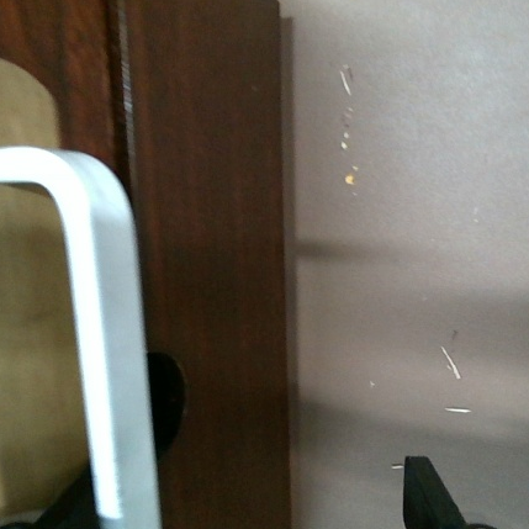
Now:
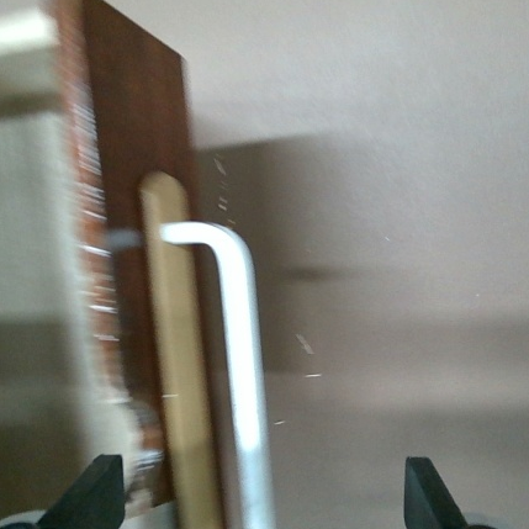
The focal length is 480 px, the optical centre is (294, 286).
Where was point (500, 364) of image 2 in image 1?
out of view
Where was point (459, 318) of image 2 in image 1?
out of view
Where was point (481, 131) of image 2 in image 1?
out of view
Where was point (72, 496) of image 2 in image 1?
on the gripper
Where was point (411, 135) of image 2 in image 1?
out of view
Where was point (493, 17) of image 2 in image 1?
out of view
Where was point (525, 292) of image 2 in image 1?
out of view
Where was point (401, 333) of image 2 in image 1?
out of view
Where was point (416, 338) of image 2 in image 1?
out of view
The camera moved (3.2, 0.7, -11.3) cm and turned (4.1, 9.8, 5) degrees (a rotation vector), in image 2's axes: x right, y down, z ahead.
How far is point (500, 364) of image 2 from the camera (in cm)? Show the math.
Match in image 1: out of view, so can't triangulate
Estimated depth: about 31.2 cm
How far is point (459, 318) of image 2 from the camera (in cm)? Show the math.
Match in image 1: out of view, so can't triangulate
Estimated depth: about 31.6 cm
